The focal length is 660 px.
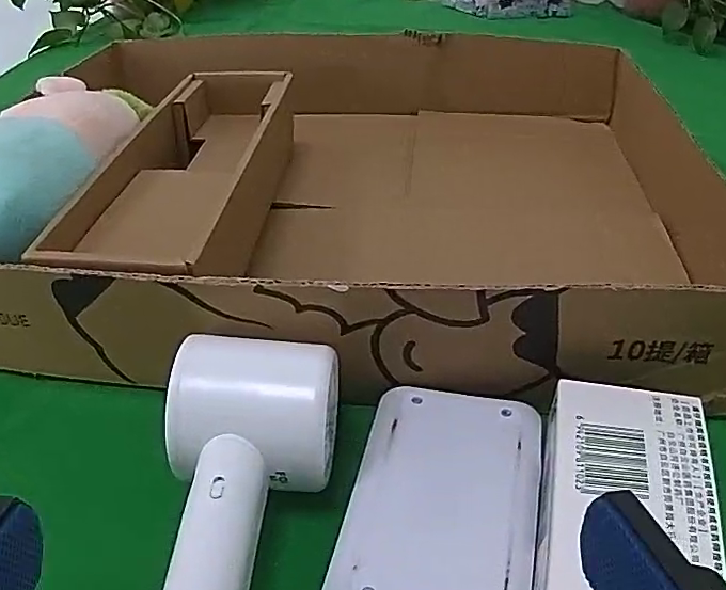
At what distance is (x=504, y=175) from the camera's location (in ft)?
1.67

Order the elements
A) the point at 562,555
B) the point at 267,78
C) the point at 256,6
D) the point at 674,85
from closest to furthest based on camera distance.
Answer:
the point at 562,555, the point at 267,78, the point at 674,85, the point at 256,6

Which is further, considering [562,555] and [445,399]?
[445,399]

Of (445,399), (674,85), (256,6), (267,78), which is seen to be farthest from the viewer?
(256,6)

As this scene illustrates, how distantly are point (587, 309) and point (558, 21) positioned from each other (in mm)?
1009

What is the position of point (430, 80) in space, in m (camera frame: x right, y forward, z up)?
(0.067, 0.604, 0.204)

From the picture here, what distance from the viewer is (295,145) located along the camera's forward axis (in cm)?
56.9

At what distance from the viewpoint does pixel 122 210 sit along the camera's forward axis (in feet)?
1.20

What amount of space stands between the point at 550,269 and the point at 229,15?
0.98 m

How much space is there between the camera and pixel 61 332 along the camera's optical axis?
297mm

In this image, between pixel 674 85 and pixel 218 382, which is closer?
pixel 218 382

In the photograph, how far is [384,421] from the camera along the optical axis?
27.3cm

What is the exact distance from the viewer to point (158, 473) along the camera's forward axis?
273 millimetres

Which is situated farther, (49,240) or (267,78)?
(267,78)

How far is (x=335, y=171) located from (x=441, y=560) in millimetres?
366

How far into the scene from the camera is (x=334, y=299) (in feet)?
0.87

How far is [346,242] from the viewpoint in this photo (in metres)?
0.43

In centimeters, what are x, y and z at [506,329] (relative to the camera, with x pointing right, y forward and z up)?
(6.0, 26.9, -1.4)

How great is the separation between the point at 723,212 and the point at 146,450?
0.34 m

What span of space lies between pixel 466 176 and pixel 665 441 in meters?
0.31

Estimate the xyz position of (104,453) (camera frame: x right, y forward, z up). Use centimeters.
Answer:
(-11.8, 27.8, -7.3)

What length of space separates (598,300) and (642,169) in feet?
0.95

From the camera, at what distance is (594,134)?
581 mm
